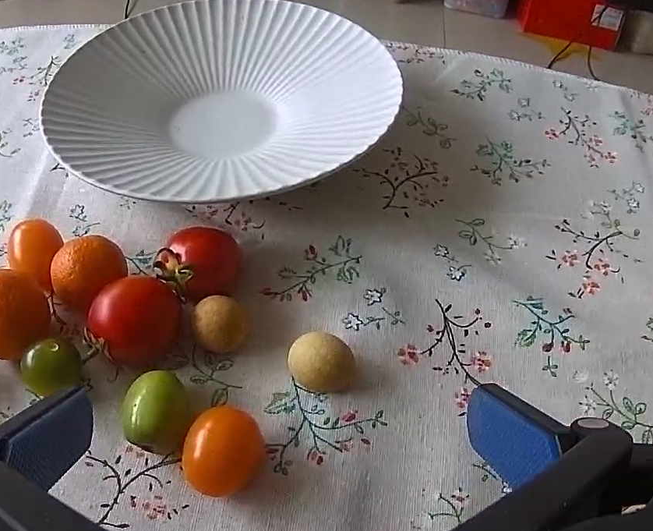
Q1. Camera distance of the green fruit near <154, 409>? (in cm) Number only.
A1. 20.8

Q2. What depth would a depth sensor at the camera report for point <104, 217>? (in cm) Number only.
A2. 29.6

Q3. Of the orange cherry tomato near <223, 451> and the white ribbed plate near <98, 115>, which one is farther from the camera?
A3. white ribbed plate

